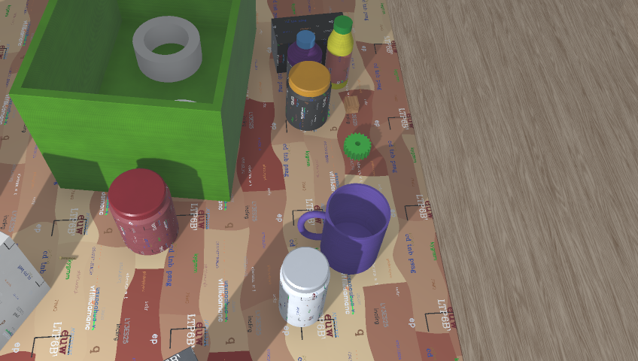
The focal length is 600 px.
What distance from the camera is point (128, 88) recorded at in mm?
1035

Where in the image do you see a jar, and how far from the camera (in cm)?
[308,95], 93.9 cm

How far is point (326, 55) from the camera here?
103.0 cm

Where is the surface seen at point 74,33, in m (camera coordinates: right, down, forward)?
(-0.366, -0.220, 0.899)

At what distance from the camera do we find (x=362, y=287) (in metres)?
0.871

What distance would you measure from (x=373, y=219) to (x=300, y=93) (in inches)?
8.96

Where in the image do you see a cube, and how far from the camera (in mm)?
(351, 104), 1027 mm

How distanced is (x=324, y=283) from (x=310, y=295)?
24 mm

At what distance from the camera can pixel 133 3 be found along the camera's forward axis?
1086 mm

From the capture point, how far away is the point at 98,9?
99.2cm

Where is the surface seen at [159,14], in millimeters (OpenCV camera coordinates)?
(-293, -304, 1105)

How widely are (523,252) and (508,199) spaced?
0.597 ft

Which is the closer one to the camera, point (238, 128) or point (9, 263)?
point (9, 263)

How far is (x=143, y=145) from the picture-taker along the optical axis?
32.17 inches

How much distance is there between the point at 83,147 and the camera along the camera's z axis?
82.9 cm

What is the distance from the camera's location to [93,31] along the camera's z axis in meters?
0.979

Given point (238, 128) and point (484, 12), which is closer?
point (238, 128)

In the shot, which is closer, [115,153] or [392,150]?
[115,153]

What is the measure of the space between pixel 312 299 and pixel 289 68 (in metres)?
0.430
